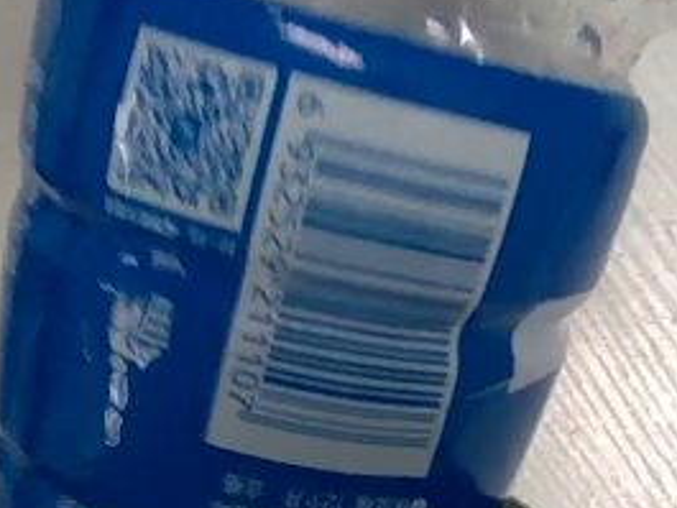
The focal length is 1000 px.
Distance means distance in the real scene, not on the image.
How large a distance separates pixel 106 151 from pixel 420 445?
4.4 cm

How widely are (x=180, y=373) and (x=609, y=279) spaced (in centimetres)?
17.6

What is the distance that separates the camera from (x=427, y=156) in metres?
0.097

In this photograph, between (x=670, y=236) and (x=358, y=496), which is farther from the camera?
(x=670, y=236)

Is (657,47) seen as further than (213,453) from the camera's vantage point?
Yes

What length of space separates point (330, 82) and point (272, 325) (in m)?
0.024

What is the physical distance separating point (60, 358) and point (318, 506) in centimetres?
3.1

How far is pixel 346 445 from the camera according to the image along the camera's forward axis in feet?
0.335

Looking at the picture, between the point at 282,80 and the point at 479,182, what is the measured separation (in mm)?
21

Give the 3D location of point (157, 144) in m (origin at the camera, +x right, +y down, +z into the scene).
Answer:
(-0.017, -0.010, 0.097)

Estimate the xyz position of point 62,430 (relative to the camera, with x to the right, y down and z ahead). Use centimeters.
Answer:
(-3.0, 1.9, 10.4)

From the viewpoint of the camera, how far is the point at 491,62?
0.319ft

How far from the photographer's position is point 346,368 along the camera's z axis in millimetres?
100

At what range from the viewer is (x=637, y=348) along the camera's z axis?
25.0 centimetres

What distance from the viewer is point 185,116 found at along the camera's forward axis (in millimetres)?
96

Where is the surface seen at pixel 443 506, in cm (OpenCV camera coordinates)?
(1.2, 2.8, 10.9)

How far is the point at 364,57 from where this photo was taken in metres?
0.095

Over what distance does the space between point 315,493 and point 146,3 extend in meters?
0.051

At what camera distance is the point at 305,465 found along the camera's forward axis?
0.335ft

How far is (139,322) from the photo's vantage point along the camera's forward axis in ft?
0.328
